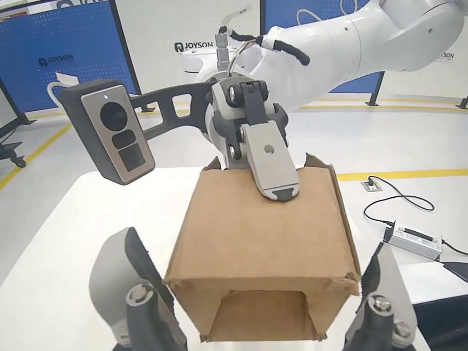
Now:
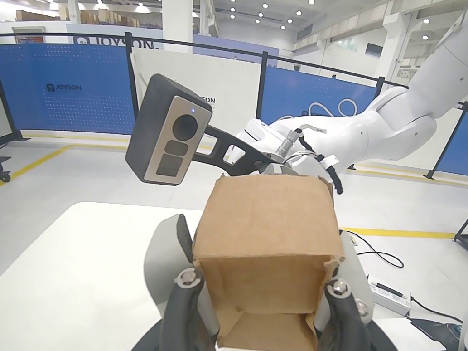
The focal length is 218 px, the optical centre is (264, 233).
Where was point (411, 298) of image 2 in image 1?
[442, 241]
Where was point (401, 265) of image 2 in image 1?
[431, 208]
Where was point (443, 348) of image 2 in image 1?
out of view
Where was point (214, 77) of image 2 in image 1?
[209, 16]
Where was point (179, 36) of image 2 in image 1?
out of view
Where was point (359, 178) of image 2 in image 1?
[382, 115]
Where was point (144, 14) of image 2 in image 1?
out of view
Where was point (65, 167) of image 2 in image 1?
[75, 143]
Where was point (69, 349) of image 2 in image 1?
[95, 315]
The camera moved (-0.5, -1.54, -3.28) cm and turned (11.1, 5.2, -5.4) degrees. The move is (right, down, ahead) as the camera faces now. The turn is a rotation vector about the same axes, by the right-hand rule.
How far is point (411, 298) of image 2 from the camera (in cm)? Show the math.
Match in image 1: (442, 241)
Lens distortion: too large to triangulate
Depth by eye ≈ 119.9 cm
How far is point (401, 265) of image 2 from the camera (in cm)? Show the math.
Match in image 1: (431, 208)
Lens distortion: too large to triangulate
Depth by eye ≈ 153.5 cm
